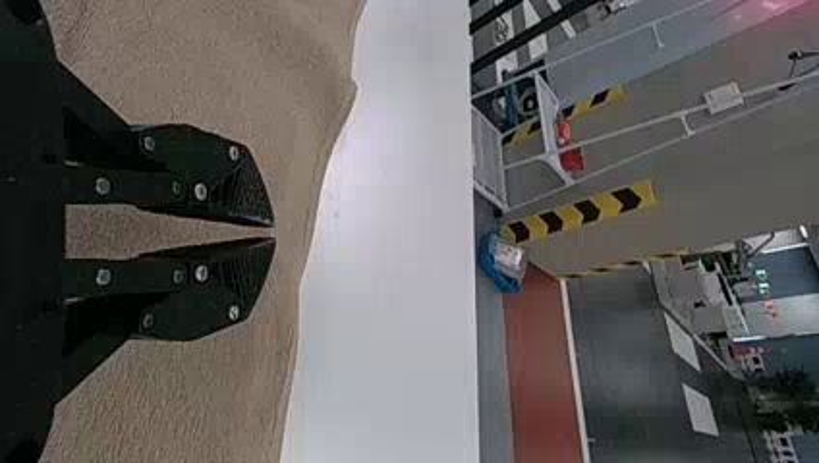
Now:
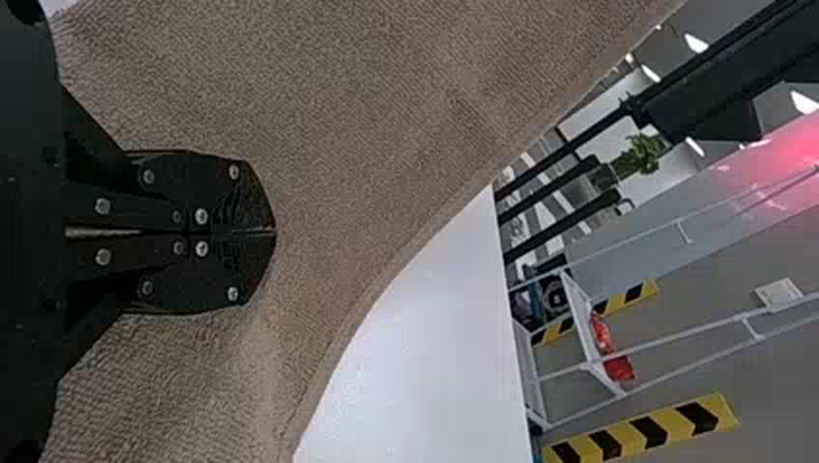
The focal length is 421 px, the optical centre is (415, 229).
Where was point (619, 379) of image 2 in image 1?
[570, 169]
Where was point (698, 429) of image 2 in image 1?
[624, 207]
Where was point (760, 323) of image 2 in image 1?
[695, 120]
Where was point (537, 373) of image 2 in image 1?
[503, 162]
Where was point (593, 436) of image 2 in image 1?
[543, 216]
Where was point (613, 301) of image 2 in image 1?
[579, 106]
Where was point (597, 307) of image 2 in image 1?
[565, 111]
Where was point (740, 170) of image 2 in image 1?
out of view
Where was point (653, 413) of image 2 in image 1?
[593, 197]
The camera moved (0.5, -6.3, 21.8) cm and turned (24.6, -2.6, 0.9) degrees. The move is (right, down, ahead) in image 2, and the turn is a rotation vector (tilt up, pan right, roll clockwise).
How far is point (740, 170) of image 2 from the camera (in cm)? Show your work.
Match in image 1: out of view, so can't triangulate
Depth by eye ~ 216.0 cm
